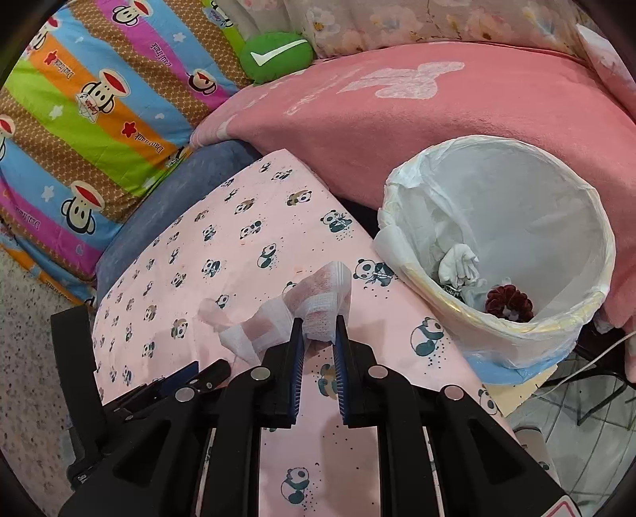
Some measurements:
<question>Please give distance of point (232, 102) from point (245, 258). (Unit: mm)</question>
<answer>950 mm</answer>
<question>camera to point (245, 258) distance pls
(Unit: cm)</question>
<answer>28.1 cm</answer>
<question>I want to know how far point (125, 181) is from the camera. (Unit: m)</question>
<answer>0.701 m</answer>
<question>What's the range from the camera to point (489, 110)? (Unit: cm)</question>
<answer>20.9 cm</answer>
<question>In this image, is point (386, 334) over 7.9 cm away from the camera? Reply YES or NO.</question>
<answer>YES</answer>
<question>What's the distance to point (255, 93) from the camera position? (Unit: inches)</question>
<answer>30.9 in</answer>
